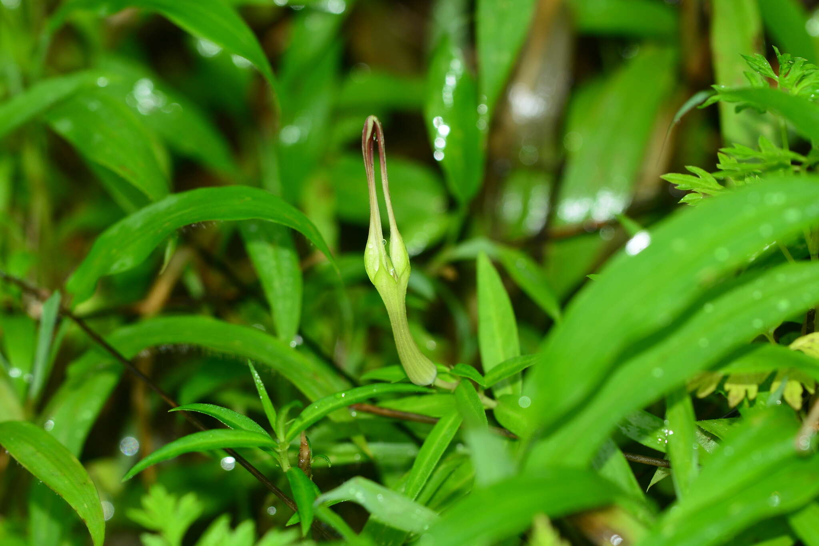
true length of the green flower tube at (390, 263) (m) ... 0.04
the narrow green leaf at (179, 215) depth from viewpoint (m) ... 0.15
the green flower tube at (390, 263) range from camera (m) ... 0.13
